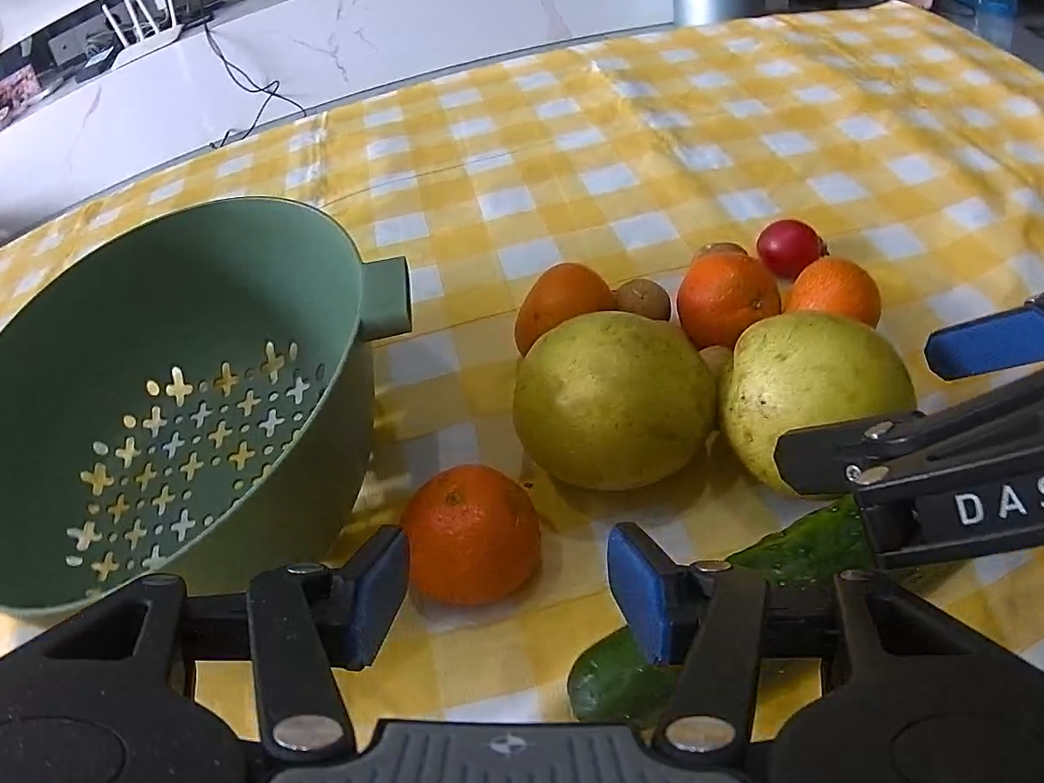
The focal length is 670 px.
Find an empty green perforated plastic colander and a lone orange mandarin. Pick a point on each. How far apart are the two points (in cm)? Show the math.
Empty green perforated plastic colander: pixel (146, 400), depth ≈ 29.6 cm
Lone orange mandarin: pixel (474, 535), depth ≈ 19.6 cm
Offset in the image plane ≈ 17.2 cm
Depth offset = 29.6 - 19.6 = 10.0 cm
Distance = sqrt(offset in the image plane^2 + depth offset^2) = sqrt(17.2^2 + 10.0^2) = 19.9 cm
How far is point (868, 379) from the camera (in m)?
0.185
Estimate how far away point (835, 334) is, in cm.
19.1
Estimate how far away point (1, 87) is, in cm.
142.3
